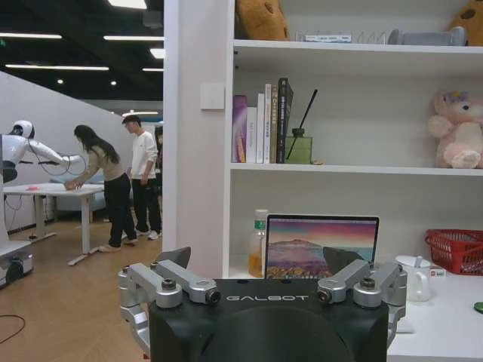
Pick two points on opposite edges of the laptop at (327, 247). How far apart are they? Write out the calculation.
Actual size ≈ 29.7 cm
Edges: (265, 246), (375, 248)
Size in pixels = √((375 - 265)² + (248 - 246)²) = 110 px
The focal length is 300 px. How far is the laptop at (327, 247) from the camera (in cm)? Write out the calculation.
Depth = focal length × actual size / size in pixels = 300 × 29.7 / 110 = 81.0 cm
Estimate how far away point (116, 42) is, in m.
5.928
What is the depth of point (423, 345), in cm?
57.9
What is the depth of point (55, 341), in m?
1.778
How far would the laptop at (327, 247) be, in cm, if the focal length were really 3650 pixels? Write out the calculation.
Depth = focal length × actual size / size in pixels = 3650 × 29.7 / 110 = 985.5 cm
